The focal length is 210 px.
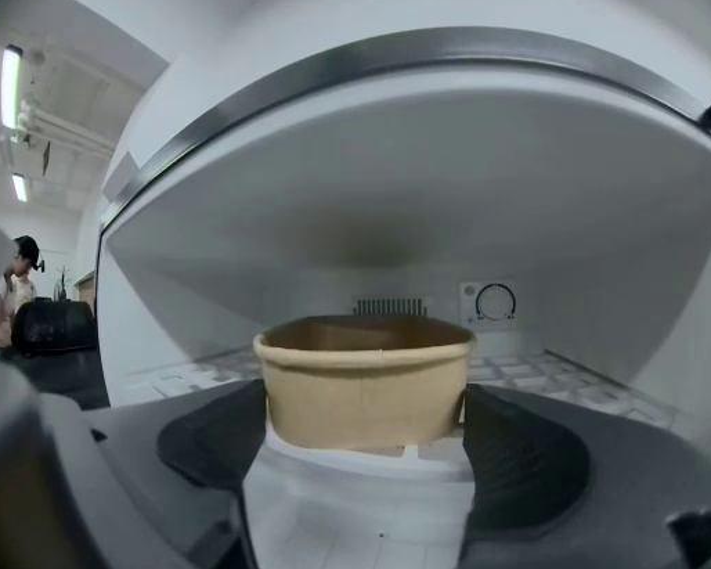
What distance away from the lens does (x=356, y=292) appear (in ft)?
0.812

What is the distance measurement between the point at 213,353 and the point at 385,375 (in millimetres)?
219

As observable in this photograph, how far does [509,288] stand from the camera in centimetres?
19.0

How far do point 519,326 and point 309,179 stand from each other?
0.237 m

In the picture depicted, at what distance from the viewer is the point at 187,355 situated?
0.171m

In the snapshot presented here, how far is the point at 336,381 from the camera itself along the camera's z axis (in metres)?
0.067

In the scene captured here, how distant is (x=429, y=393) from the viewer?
68 mm

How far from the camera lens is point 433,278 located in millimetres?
218

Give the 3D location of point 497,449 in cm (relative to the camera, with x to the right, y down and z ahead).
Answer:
(4.5, 5.3, 4.8)

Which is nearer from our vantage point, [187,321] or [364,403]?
[364,403]

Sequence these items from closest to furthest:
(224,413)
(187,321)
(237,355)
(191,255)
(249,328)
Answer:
(224,413)
(191,255)
(187,321)
(237,355)
(249,328)

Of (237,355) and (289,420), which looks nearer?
(289,420)

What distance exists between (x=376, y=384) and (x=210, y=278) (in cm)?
21.4

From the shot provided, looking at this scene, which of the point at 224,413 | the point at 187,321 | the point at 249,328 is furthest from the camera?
the point at 249,328

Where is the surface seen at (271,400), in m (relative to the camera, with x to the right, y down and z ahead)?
(-0.035, 0.048, 0.077)

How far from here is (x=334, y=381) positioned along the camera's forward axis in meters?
0.067

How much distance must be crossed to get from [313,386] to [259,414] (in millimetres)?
30

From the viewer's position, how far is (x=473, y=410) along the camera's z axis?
66 millimetres

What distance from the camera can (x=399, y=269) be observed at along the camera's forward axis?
0.750 feet

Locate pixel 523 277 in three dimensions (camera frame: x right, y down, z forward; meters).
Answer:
(0.178, -0.008, 0.185)

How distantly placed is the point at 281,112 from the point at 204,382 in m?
0.186

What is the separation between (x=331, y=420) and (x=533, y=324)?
0.226 meters

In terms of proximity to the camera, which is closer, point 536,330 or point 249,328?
point 536,330
